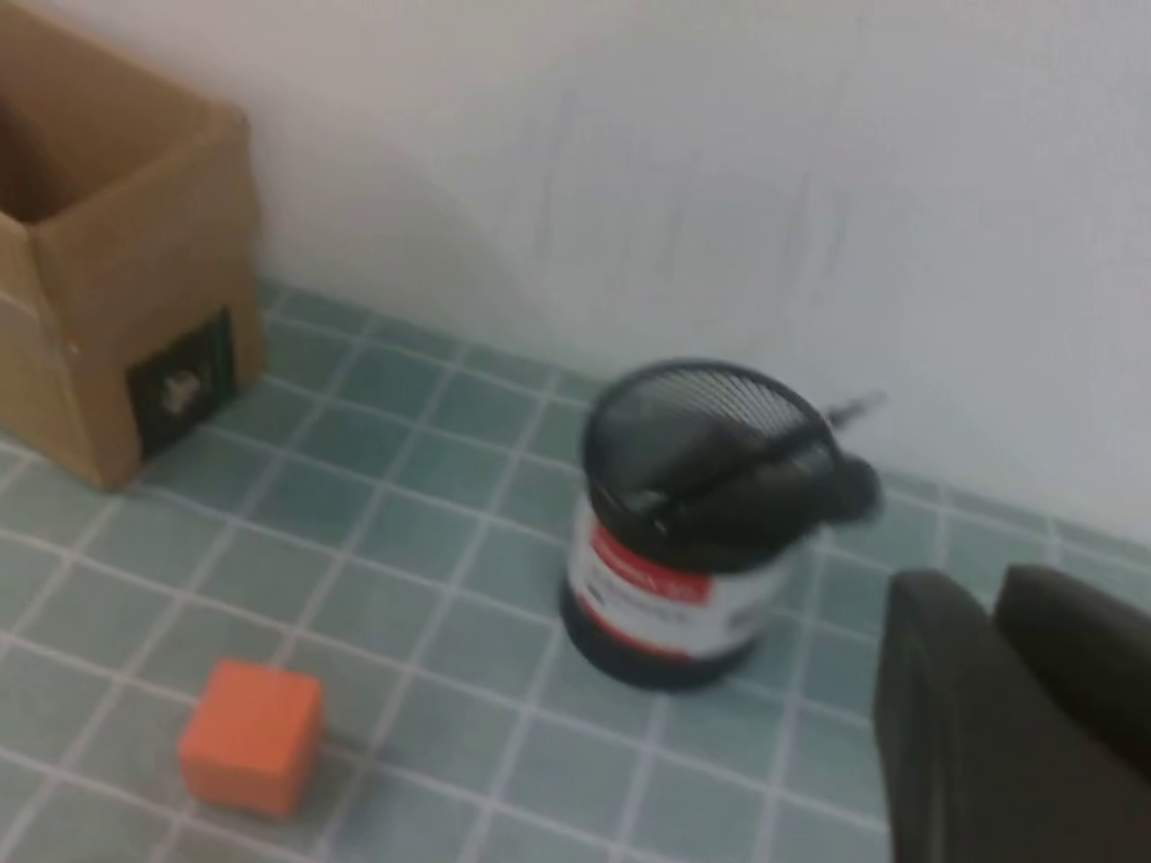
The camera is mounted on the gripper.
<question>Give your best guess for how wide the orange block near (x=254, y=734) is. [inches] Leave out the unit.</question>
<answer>1.7</answer>
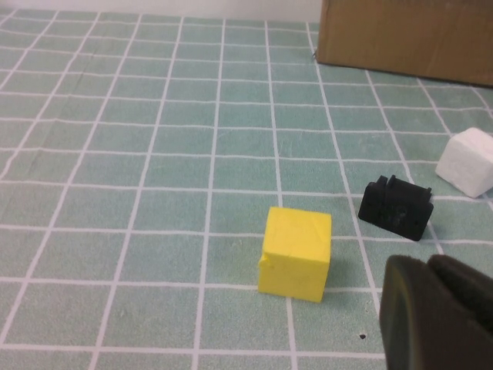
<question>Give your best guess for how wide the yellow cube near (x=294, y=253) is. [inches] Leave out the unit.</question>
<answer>1.4</answer>
